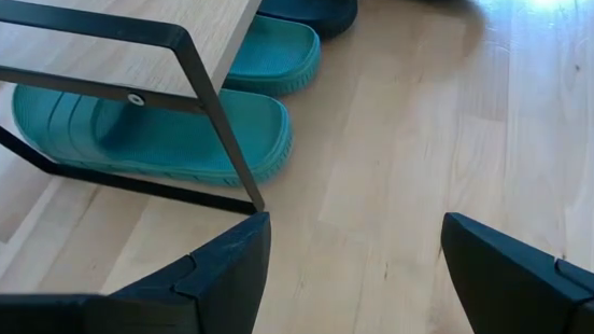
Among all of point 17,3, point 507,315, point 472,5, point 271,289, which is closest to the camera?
point 507,315

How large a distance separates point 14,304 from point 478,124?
357 millimetres

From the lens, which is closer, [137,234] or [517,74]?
[137,234]

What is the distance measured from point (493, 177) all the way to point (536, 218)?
4.7 cm

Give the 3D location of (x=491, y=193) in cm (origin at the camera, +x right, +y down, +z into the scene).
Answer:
(16.7, 2.3, 29.0)

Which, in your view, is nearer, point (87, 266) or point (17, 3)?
point (17, 3)

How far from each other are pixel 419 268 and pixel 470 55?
244 mm

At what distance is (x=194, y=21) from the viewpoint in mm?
187

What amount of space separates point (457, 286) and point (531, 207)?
0.242 metres

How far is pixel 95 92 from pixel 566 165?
1.204 ft

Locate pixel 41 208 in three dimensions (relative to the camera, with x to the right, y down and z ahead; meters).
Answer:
(-0.221, 0.036, 0.311)

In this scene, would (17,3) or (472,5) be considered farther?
(472,5)

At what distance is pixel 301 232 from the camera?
0.281m

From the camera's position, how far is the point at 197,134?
0.990 ft

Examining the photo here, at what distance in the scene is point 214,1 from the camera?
0.194 meters

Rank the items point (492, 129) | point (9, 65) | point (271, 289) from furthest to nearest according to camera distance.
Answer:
1. point (492, 129)
2. point (271, 289)
3. point (9, 65)

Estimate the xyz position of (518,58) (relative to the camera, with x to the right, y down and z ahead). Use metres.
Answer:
(0.240, -0.117, 0.362)

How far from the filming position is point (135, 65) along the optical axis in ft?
0.568

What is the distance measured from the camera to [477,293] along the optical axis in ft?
0.280

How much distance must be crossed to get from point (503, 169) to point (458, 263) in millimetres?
250

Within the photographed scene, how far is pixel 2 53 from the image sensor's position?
0.181 meters

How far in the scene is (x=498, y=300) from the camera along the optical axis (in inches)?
3.03

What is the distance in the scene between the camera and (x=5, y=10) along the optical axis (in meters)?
0.144
